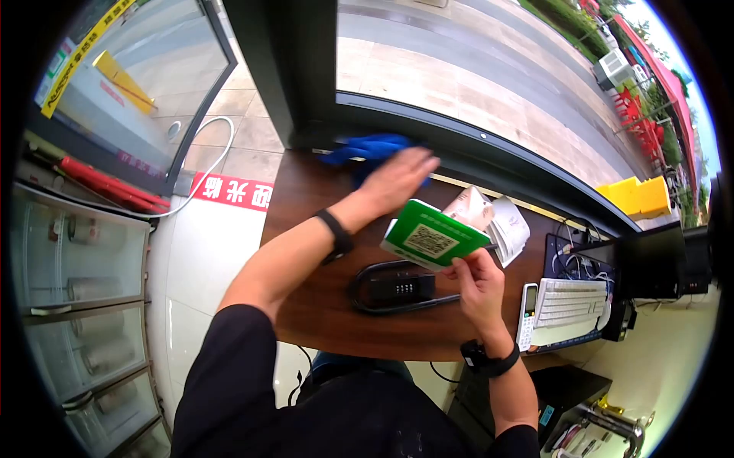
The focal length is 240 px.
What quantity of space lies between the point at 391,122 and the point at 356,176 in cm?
13.4

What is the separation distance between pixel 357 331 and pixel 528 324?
0.42 m

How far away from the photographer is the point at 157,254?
1.08 meters

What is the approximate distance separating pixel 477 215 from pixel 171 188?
1728 millimetres

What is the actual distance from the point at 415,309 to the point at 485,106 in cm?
201.8

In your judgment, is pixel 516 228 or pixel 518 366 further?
pixel 516 228

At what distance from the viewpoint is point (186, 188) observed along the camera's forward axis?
1190mm

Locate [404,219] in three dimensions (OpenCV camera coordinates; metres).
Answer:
(0.046, -0.014, 0.298)

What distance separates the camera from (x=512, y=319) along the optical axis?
47.1cm

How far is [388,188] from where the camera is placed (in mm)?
393

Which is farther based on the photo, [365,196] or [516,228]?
[516,228]

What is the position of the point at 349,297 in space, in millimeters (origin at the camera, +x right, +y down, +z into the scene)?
(-36, 126, 428)

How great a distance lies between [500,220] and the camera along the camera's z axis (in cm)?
47.1

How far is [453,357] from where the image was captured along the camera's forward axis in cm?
45.0

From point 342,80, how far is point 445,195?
160.1 cm

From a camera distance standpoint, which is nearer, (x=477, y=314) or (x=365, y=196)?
(x=477, y=314)

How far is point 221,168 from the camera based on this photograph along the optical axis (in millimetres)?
1336

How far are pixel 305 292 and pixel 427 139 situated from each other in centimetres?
38.1

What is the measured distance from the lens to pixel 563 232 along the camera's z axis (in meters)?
0.52

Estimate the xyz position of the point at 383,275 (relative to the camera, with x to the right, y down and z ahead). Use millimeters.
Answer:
(28, 84, 430)

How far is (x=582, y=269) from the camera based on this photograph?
1.664ft
